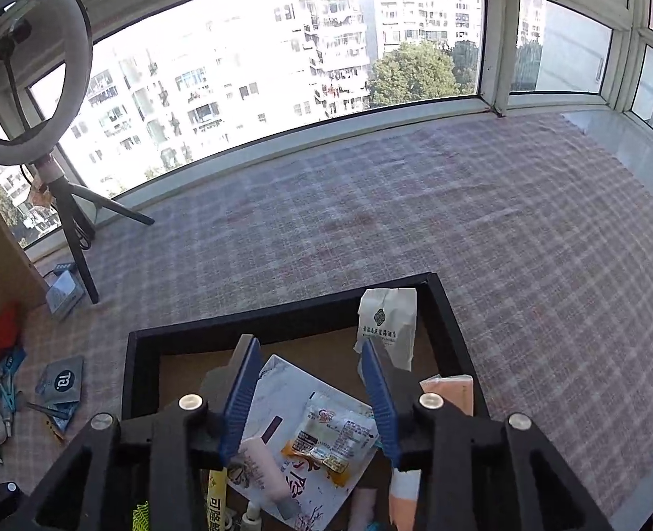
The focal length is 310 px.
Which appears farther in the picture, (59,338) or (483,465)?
(59,338)

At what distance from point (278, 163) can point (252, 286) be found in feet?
0.80

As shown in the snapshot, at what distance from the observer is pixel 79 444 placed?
49 mm

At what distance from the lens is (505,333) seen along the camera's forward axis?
289mm

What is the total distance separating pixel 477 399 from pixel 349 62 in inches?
20.75

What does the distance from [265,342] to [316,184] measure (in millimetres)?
256

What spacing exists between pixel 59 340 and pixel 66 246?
225mm

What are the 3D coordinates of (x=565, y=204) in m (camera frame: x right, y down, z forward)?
(0.389, -0.096, 0.388)

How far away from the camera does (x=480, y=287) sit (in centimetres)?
32.5

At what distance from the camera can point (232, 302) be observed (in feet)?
1.15

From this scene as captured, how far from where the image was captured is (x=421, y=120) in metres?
0.55

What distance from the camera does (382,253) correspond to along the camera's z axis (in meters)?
0.37

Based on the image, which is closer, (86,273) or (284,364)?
(284,364)

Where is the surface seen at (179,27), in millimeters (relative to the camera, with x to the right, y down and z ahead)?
(-212, -353, 321)

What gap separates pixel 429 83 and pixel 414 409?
2.097ft

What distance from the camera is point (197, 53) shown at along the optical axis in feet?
1.19

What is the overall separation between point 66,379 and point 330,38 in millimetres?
651

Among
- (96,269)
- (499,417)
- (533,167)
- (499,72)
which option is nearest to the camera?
(499,417)

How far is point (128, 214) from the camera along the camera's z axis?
41.5 centimetres

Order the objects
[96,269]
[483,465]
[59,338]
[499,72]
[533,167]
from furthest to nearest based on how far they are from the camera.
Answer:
1. [499,72]
2. [533,167]
3. [96,269]
4. [59,338]
5. [483,465]

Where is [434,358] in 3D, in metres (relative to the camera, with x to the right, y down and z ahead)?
(0.107, 0.091, 0.284)

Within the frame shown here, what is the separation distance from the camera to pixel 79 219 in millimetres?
391
